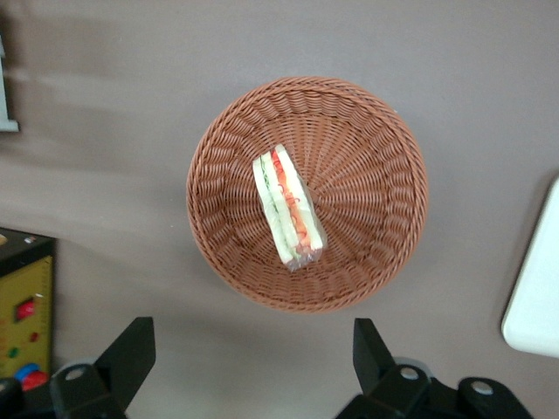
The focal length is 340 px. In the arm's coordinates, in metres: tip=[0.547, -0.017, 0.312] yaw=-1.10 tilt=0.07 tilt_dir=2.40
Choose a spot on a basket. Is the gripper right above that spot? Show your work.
Basket: pixel (354, 150)
Spot straight below the gripper: (281, 226)
Gap right in the image ≈ 0.089 m
Gap up in the image ≈ 0.079 m
Image right, in the arm's axes = (cos(yaw), sin(yaw)) = (cos(-1.10), sin(-1.10)) = (0.454, -0.891)
Image up, in the arm's axes = (-sin(yaw), cos(yaw)) = (0.891, 0.454)
Move = gap right * image right + gap up * image up = 0.089 * (0.454, -0.891) + 0.079 * (0.891, 0.454) = (0.111, -0.043) m
Goal = tip + move = (0.547, -0.017) + (0.111, -0.043) = (0.658, -0.060) m
Length of the move = sqrt(0.111^2 + (-0.043)^2) = 0.119 m
Lined up (within 0.02 m)? 0.119 >= 0.02, so no
